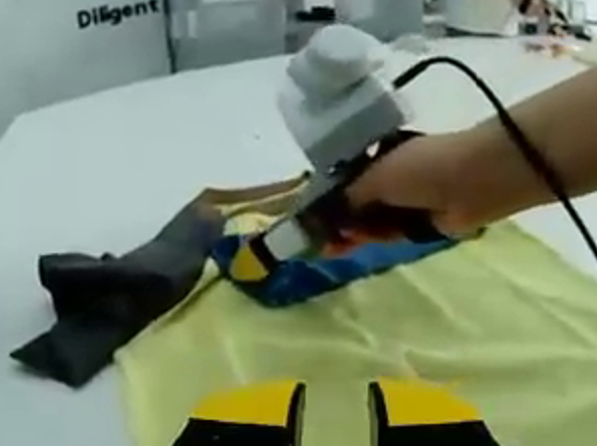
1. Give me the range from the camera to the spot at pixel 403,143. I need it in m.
Roughly 0.241 metres from the viewpoint.
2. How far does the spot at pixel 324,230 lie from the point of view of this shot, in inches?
Looks like 10.5 inches.
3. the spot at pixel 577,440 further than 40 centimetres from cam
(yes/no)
No.
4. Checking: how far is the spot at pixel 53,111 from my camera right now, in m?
0.904 metres.
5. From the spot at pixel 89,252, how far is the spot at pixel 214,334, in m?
Looks like 0.183 metres.
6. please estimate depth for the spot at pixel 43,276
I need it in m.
About 0.288 metres.
